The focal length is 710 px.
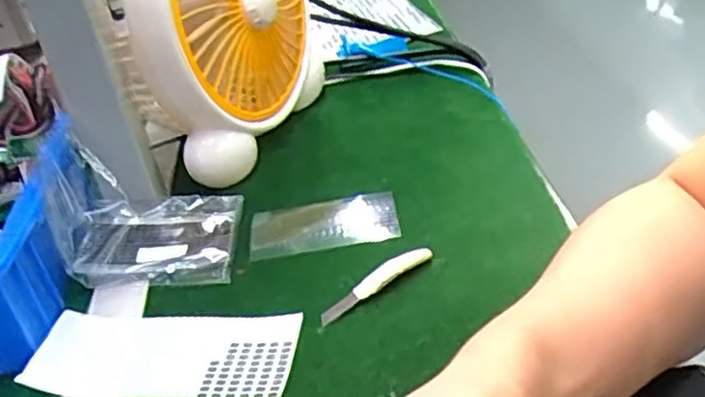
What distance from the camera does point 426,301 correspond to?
1.451 feet

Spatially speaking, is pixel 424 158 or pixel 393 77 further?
pixel 393 77

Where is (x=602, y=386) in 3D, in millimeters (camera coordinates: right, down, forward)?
(94, 71, 266)

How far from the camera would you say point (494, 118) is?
621 mm

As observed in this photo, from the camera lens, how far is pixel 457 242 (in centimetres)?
48.7

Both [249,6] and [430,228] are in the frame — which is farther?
[249,6]

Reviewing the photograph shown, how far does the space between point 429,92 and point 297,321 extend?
317mm

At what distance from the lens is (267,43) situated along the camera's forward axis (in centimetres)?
59.0

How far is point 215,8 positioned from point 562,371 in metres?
0.396

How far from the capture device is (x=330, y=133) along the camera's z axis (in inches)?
25.31

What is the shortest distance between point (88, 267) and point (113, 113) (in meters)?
0.115

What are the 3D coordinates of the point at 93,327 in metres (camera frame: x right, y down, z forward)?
(-0.170, 0.085, 0.468)

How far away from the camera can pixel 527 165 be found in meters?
0.552

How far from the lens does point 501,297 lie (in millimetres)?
439

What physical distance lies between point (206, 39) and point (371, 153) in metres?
0.167

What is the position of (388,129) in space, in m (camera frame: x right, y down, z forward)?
(0.033, -0.062, 0.643)

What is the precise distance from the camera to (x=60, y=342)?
466 millimetres

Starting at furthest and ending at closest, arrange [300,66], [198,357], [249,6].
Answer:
[300,66] > [249,6] > [198,357]

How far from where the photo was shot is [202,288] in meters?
0.479

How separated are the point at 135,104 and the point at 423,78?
0.934ft

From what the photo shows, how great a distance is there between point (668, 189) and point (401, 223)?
0.646 ft

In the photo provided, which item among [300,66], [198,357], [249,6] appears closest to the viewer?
[198,357]

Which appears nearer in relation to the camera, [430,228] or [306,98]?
[430,228]
